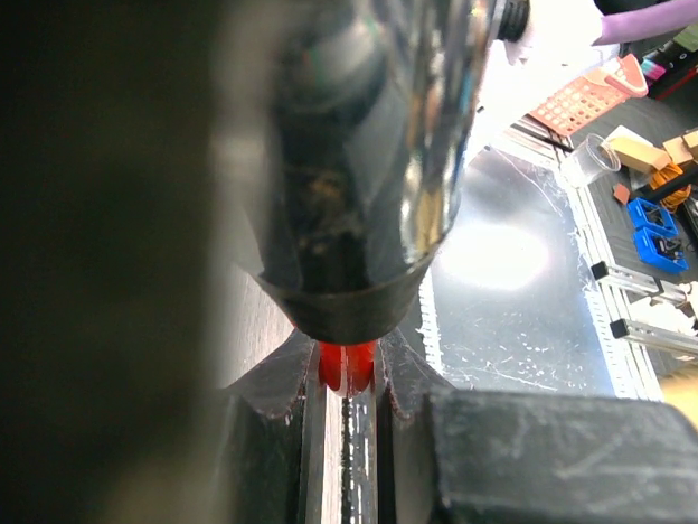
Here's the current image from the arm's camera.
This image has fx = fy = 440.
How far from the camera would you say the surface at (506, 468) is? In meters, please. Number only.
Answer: 0.031
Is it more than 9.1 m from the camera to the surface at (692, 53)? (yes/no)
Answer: no
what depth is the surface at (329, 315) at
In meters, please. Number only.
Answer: 0.075
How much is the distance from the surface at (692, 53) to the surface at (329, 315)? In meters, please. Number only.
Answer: 5.334
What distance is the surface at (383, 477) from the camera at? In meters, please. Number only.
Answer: 0.070
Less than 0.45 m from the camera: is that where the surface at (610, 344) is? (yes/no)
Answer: no
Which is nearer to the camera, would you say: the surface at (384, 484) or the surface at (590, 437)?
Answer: surface at (590, 437)
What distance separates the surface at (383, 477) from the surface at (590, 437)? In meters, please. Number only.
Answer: 0.045
